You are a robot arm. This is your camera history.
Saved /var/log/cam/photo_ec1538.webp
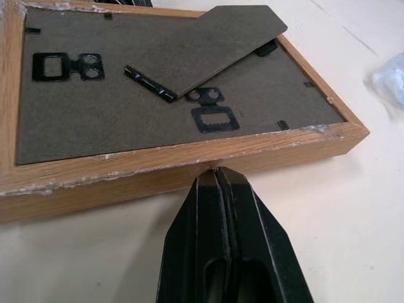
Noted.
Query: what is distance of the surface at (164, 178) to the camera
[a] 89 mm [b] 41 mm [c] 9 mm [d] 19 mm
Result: a
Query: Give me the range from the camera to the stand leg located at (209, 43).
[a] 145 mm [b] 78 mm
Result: a
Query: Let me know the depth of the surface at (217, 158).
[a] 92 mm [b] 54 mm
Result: a
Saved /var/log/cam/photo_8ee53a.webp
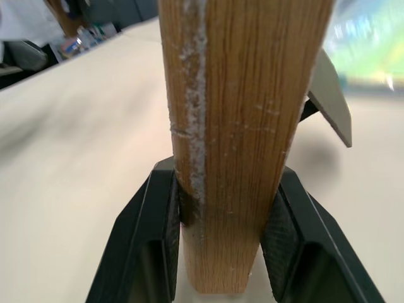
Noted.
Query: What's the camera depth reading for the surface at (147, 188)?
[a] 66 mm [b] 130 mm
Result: a
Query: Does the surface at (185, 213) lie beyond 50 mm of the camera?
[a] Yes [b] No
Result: a
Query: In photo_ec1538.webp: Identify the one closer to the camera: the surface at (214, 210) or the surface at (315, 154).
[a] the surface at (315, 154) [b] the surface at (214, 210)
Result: b
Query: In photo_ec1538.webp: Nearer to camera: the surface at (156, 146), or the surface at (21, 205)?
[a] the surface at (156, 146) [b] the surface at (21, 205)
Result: b
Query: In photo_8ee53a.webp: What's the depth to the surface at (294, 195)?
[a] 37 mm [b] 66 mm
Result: b
